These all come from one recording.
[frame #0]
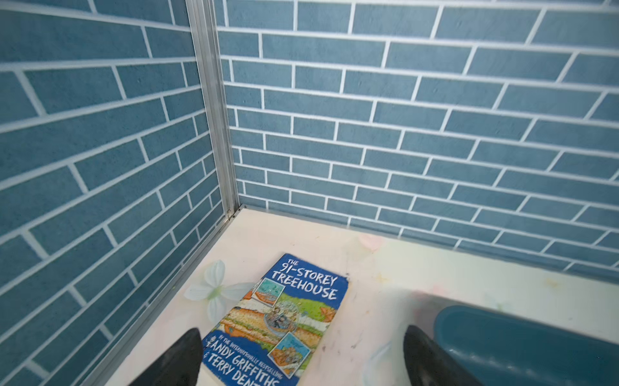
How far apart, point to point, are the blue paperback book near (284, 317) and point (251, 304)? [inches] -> approximately 2.1 inches
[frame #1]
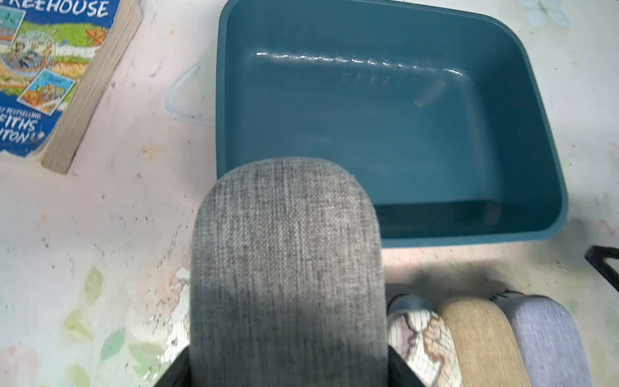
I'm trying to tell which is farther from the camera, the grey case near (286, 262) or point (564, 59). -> point (564, 59)
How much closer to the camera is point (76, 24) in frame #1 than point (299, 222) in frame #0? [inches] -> 10.0 inches
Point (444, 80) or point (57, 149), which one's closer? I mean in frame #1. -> point (57, 149)
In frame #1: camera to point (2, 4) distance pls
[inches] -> approximately 9.8 inches
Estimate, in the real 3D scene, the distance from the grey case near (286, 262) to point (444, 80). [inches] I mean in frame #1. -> approximately 15.8 inches
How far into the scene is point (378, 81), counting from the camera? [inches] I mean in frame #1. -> approximately 14.2 inches
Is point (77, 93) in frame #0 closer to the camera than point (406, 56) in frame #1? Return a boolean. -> true
